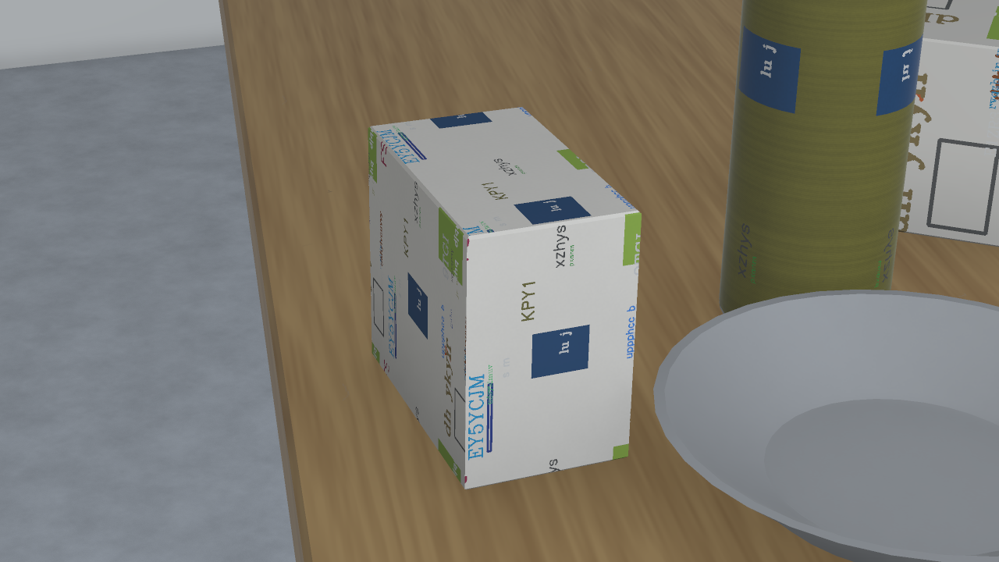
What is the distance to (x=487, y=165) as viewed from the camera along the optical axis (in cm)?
49.0

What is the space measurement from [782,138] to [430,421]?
0.13 metres

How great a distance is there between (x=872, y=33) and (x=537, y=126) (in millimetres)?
98

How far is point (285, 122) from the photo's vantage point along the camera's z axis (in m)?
0.72

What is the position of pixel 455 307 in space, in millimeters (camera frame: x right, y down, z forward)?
(-11, 7, 465)

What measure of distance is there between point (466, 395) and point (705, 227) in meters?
0.19

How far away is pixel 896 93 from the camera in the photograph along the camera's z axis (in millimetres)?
519

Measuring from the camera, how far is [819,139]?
519mm

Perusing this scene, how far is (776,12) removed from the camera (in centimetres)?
51.1

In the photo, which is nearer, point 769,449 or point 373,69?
point 769,449

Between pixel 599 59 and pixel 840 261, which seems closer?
pixel 840 261

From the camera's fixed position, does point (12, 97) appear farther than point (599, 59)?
Yes

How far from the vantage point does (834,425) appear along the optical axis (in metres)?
0.51

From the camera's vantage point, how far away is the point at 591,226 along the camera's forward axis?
46.0cm

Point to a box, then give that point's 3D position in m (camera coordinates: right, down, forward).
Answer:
[503,293], at (0.001, 0.003, 0.459)

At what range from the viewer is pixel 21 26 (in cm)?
298.3

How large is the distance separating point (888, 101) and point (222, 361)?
1666 millimetres

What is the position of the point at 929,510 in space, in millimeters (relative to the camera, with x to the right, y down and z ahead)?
(112, 60, 470)
